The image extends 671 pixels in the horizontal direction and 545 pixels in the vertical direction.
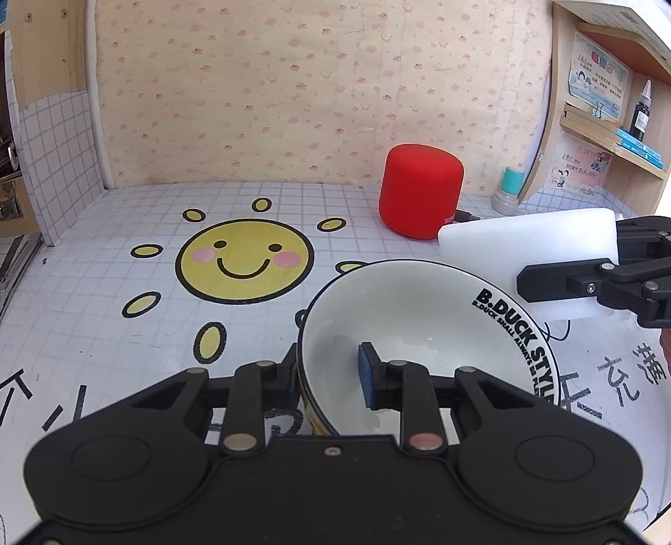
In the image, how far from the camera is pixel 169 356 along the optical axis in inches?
6.83

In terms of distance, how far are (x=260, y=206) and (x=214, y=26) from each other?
21.8 centimetres

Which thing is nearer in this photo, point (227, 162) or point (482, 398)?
point (482, 398)

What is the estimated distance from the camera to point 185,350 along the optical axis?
17.9 centimetres

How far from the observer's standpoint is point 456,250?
154mm

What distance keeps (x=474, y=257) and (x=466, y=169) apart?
297mm

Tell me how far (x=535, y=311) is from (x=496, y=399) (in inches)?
3.41

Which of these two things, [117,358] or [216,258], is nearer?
[117,358]

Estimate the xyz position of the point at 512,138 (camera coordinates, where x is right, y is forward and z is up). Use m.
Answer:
(0.245, 0.358, 0.186)

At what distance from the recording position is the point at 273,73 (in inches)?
11.61

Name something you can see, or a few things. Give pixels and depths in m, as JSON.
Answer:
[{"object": "bowl", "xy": [424, 337], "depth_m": 0.162}, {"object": "sponge", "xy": [530, 248], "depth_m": 0.137}, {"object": "wooden shelf", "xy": [582, 131], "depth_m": 0.280}, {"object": "small teal-capped bottle", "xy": [507, 191], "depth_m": 0.365}, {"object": "yellow smiling sun", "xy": [244, 261], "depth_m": 0.253}, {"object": "red speaker", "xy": [420, 191], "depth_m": 0.267}]

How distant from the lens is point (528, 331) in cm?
13.3

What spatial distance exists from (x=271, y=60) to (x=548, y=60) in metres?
0.357

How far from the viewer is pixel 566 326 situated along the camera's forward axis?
8.77 inches

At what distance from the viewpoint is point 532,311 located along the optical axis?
0.140 m

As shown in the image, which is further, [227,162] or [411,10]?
[227,162]

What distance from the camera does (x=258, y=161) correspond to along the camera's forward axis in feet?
1.202

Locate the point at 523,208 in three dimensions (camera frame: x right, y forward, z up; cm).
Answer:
(28.0, 40.4, 9.5)
